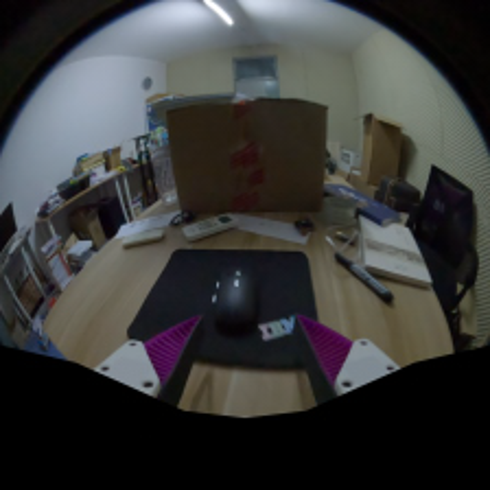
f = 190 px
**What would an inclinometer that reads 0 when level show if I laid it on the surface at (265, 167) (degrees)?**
89°

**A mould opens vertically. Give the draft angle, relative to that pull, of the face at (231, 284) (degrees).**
83°

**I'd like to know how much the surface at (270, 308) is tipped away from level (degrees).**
0°

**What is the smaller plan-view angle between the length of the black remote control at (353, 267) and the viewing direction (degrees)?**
23°

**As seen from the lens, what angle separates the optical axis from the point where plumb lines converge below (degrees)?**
57°

